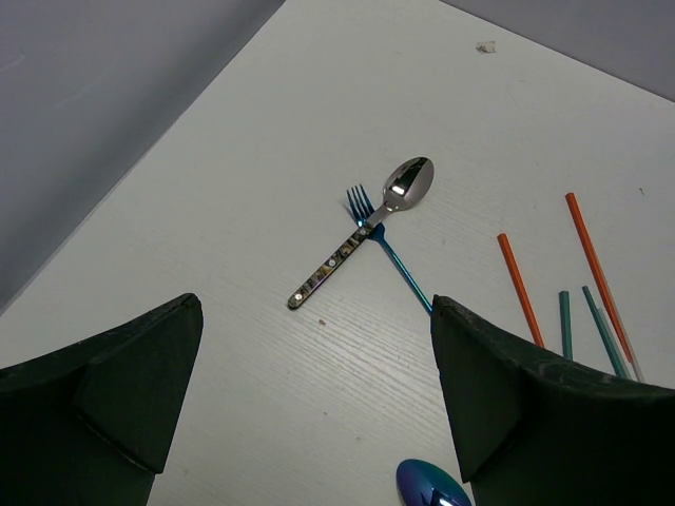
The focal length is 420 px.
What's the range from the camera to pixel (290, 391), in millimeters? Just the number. 360
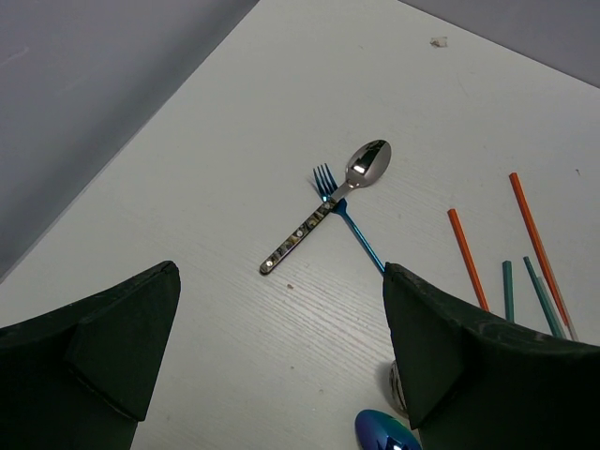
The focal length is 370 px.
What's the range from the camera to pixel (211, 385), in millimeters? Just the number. 343
